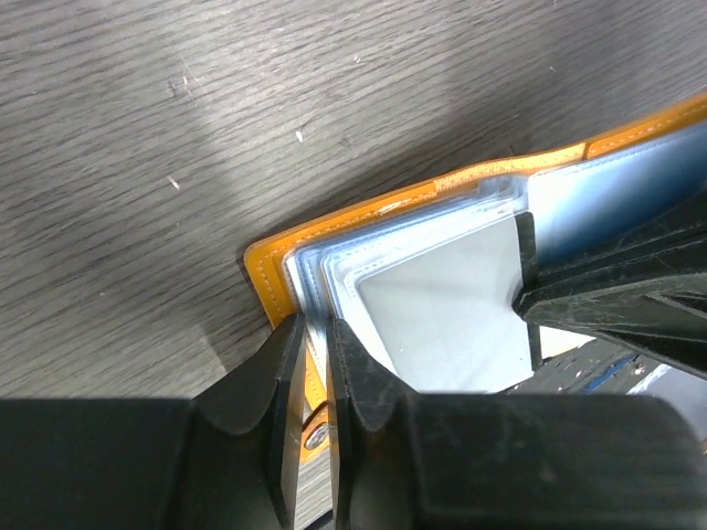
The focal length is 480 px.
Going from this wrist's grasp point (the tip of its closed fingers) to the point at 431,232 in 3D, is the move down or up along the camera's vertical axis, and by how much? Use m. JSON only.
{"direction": "up", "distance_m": 0.028}

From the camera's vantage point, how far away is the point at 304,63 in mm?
117

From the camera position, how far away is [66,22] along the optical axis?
87 mm

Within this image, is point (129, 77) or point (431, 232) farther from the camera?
point (431, 232)

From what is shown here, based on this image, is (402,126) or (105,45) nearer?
(105,45)

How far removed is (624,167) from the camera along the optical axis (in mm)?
147

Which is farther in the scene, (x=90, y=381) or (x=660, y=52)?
(x=660, y=52)

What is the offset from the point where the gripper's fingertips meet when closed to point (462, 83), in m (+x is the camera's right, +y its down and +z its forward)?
(0.047, -0.075, 0.000)

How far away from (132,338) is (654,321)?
0.520ft

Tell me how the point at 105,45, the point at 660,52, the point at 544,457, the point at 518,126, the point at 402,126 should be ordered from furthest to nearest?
1. the point at 660,52
2. the point at 518,126
3. the point at 402,126
4. the point at 105,45
5. the point at 544,457

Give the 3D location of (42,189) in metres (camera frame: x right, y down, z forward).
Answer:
(-0.066, -0.016, 0.096)

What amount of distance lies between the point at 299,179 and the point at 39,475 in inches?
4.27

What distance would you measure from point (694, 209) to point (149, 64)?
0.490ft

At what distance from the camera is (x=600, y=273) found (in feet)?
0.485

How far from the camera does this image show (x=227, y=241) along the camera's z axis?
0.416 ft

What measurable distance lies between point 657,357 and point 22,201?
7.33 inches

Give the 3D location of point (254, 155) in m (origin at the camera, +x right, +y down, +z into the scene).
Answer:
(-0.025, -0.028, 0.120)

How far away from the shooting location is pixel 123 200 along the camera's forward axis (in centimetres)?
10.7

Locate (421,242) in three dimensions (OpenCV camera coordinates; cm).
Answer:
(1.9, -0.7, 14.0)

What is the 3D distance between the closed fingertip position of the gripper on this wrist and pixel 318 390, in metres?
0.027

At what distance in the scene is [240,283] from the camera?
0.135m

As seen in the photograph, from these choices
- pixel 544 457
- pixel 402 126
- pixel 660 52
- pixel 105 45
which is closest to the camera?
pixel 544 457

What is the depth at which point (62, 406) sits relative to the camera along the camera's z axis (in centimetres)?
3.3

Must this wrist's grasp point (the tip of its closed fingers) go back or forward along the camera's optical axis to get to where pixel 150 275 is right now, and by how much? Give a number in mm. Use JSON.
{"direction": "back", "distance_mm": 30}

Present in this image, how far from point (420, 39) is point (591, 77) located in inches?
3.43

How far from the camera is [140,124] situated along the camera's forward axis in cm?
10.2

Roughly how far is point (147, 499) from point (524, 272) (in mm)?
146
